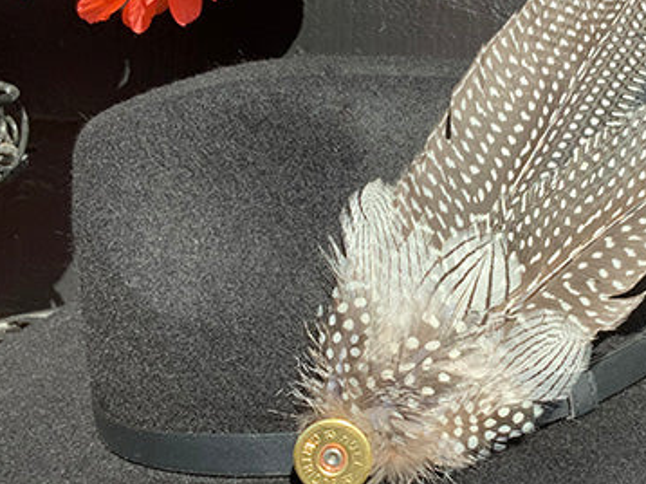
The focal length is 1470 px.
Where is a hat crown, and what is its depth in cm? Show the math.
Position in the image: (226, 230)
Endpoints: (107, 410), (341, 60)
Size in pixels = sqrt((341 - 107)**2 + (410 - 60)**2) = 421 px
Physical size ~ 13.6 cm
Distance = focal length * physical size / size in pixels = 1470 * 13.6 / 421 = 47.5 cm
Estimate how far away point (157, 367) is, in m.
0.470
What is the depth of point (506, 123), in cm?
48.5
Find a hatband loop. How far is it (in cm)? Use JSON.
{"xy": [282, 445], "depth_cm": 46.5}
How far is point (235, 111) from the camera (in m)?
0.486
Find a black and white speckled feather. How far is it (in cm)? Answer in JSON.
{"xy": [529, 221], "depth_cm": 47.3}
